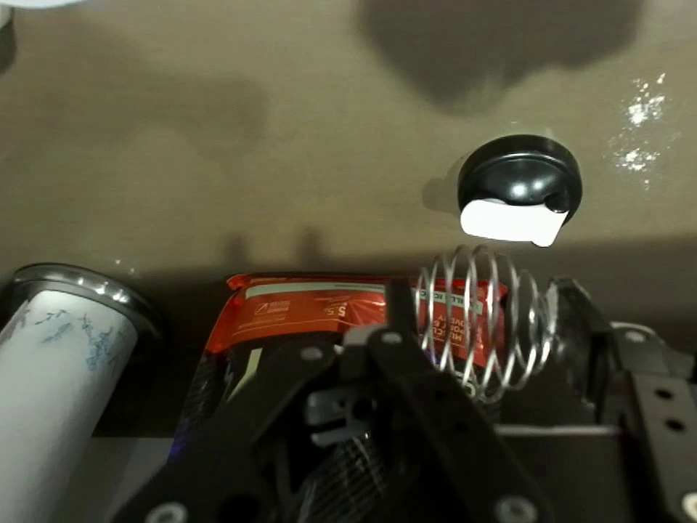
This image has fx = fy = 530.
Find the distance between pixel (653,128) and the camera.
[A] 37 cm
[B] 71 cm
A
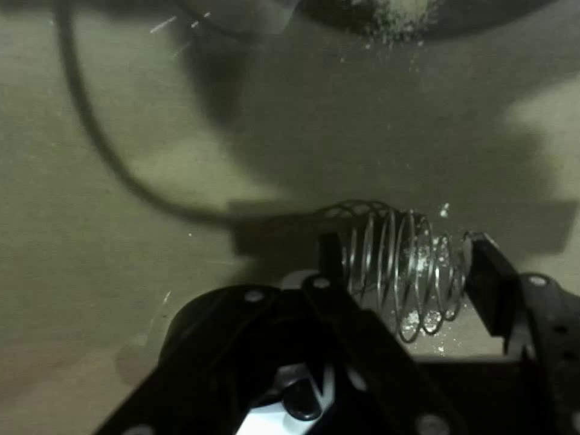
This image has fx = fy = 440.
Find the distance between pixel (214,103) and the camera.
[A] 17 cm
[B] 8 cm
A
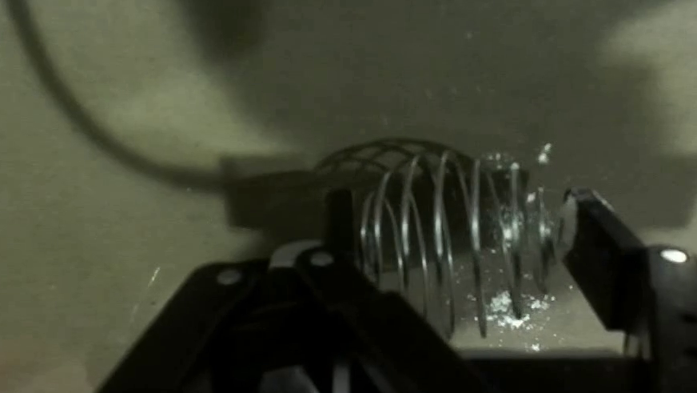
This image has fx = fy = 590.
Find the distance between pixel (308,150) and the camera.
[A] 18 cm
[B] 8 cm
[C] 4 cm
A
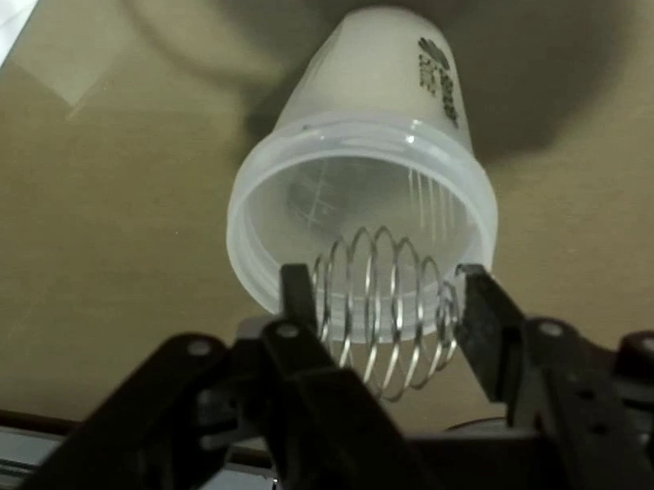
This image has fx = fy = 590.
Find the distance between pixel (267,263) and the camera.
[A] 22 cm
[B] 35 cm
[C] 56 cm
A
